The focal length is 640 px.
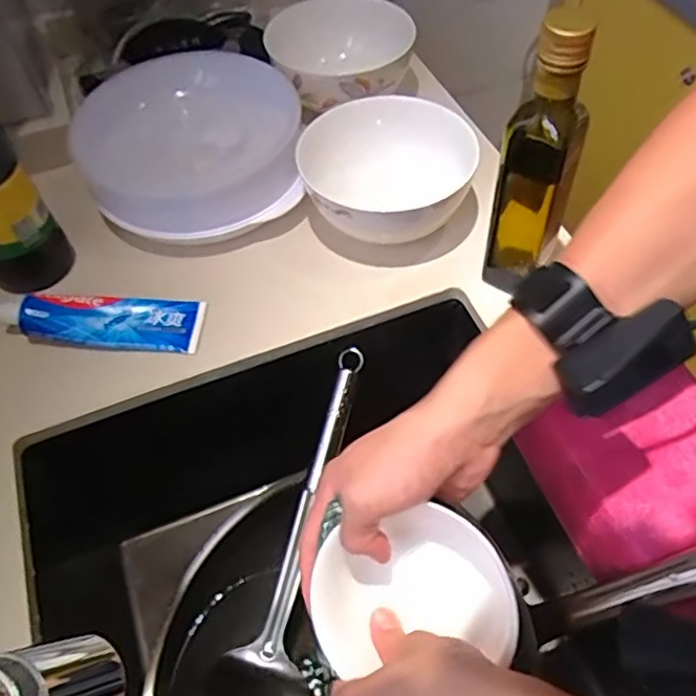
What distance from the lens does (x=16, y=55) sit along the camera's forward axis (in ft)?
2.545

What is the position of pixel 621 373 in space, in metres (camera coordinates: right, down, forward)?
(0.131, 0.013, 0.300)

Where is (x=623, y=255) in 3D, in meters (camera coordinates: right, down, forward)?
(0.149, -0.050, 0.338)

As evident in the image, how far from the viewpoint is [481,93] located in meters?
1.082

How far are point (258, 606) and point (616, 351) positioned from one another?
0.416 meters

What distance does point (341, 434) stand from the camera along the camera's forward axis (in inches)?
21.94

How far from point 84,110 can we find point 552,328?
0.496 m

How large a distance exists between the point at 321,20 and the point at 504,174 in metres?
0.331

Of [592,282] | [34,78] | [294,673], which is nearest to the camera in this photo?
[592,282]

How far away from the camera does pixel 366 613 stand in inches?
15.88

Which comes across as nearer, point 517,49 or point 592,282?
point 592,282

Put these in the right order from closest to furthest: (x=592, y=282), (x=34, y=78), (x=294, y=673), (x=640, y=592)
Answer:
(x=592, y=282)
(x=640, y=592)
(x=294, y=673)
(x=34, y=78)

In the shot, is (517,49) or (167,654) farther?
(517,49)

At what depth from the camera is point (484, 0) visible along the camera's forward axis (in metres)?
0.953

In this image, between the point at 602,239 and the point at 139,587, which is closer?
the point at 602,239

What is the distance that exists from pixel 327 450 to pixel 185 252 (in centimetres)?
22.5

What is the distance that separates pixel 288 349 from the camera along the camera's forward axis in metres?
0.528

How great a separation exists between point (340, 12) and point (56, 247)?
37.9 centimetres

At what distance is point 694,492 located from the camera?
0.421 meters

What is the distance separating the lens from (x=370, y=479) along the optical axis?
34.5cm

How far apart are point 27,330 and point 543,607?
1.473 ft

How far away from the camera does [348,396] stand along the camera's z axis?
56.0cm

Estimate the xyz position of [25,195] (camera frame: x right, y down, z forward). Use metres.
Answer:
(-0.257, -0.122, 0.522)
